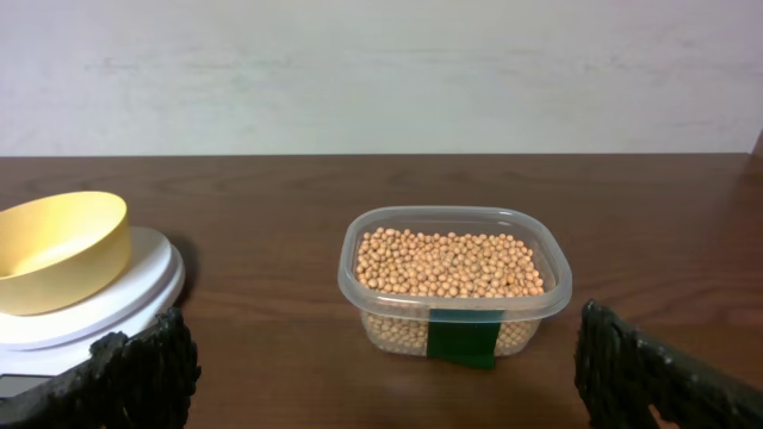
> the white scale seen at x=45, y=340 less than 0.16 metres from the end effector fingertips
(yes/no)
no
> Does the pale yellow bowl seen at x=64, y=231 appear on the right-hand side relative to the gripper? (yes/no)
no
> Report the distance the pale yellow bowl seen at x=64, y=231 lies ahead of the fingertips along the gripper's heading. Answer in metres. Digits only.
0.223
